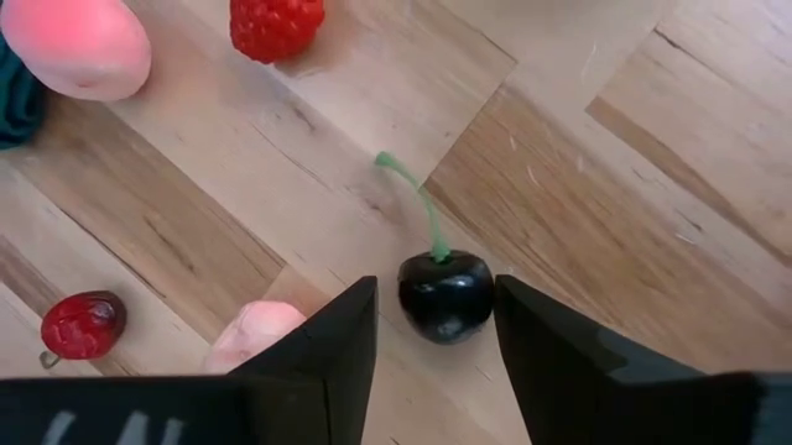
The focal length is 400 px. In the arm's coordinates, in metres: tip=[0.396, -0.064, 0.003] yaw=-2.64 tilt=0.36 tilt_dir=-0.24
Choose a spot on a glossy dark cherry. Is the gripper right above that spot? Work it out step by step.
Glossy dark cherry: at (444, 294)
Where the gripper would land: (442, 291)
Error right in the picture ≈ 0.001 m
Error up in the picture ≈ 0.000 m
Picture right, in the arm's axes = (cos(yaw), sin(yaw)) = (cos(-2.64), sin(-2.64)) = (-0.877, -0.481)
Picture up, in the arm's axes = (-sin(yaw), cos(yaw)) = (0.481, -0.877)
Move = error right * picture right + error up * picture up = 0.001 * (-0.877, -0.481) + 0.000 * (0.481, -0.877) = (-0.001, 0.000) m
Goal = tip + move = (0.396, -0.064) + (-0.001, 0.000) = (0.395, -0.064) m
Distance to move = sqrt((-0.001)^2 + 0.000^2) = 0.001 m
Lined up (within 0.02 m)? 0.001 < 0.02, so yes
